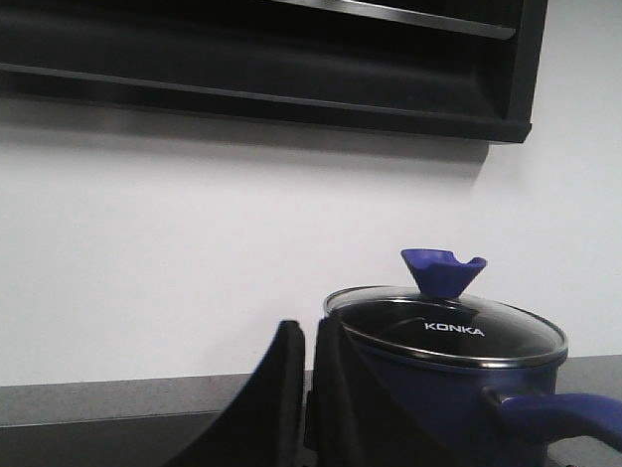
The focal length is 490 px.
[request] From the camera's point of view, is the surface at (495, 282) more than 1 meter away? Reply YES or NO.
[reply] NO
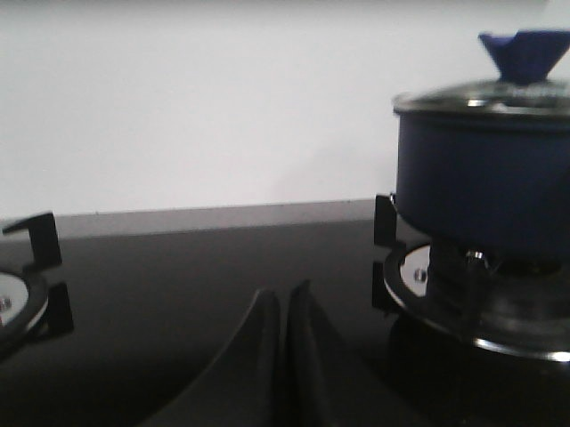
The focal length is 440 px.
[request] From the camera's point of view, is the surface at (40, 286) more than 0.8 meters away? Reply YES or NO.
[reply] NO
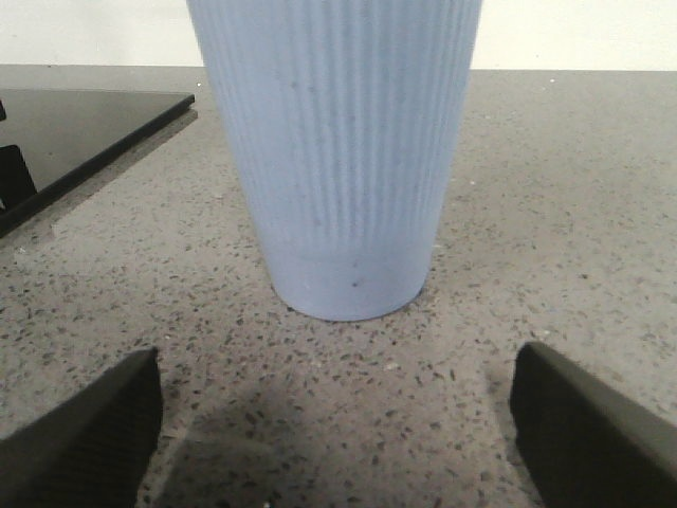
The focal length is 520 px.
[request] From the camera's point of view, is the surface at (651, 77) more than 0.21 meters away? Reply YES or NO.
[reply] YES
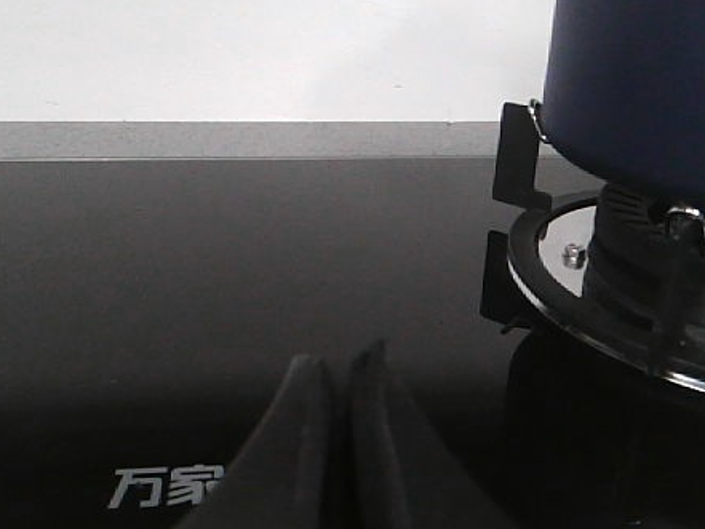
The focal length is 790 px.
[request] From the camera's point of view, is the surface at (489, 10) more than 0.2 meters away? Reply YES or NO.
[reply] YES
